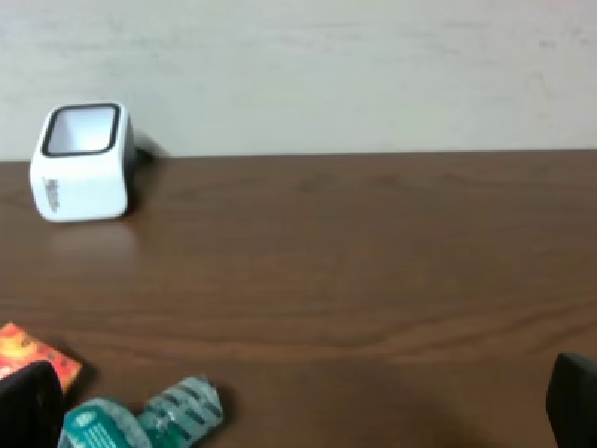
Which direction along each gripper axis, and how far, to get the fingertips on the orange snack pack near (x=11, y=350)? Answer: It's 16.3 cm left, 10.6 cm down and 14.6 cm forward in the gripper's frame.
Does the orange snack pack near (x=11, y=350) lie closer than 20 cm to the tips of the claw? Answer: No
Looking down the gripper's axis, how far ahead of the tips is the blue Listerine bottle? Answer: The blue Listerine bottle is 8.8 cm ahead.
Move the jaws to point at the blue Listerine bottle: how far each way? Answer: Slide 8.4 cm left and 11.4 cm down.
